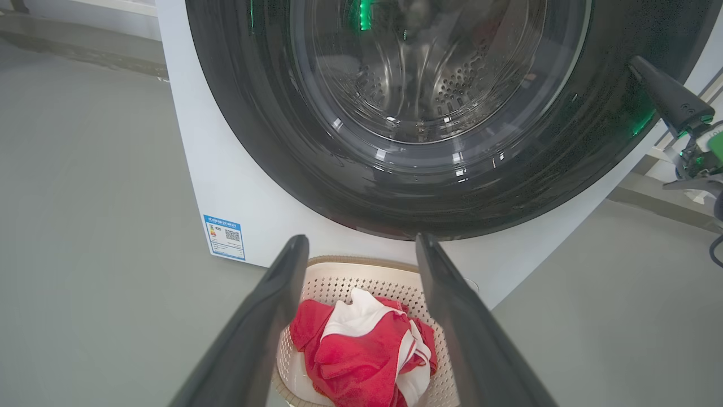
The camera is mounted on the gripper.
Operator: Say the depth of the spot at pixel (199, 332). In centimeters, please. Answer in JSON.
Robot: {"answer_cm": 45.7}
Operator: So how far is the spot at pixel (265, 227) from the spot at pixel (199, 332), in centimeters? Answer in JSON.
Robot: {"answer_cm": 20.4}
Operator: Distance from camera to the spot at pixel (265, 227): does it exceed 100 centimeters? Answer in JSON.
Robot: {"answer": false}
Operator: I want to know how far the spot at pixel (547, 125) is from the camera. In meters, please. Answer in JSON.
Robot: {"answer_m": 0.297}
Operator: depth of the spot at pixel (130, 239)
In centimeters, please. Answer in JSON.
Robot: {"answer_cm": 56.5}
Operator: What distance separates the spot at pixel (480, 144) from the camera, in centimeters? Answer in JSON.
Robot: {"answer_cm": 35.3}
